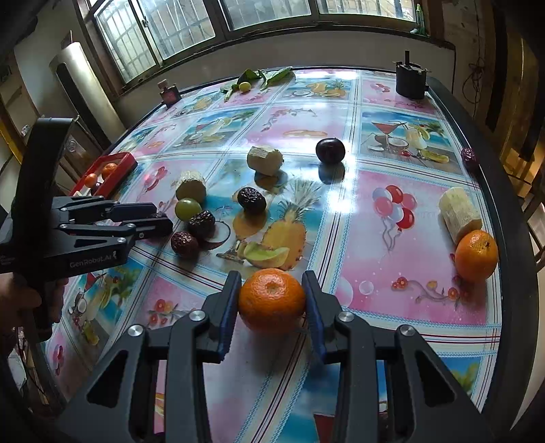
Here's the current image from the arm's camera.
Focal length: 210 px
d_depth(the spot at x=185, y=71, the spot at x=152, y=377):
107.0 centimeters
the spot at x=311, y=168 depth value:
19.7 centimeters
depth gap the spot at x=274, y=113 vs the spot at x=282, y=383:
19.1 centimeters
the spot at x=145, y=296 depth (from camera):
15.6 centimeters
the spot at x=225, y=359 distance from lens:
11.4 centimeters
the spot at x=152, y=377 ↔ the spot at x=225, y=359 distance:
7.2 centimeters
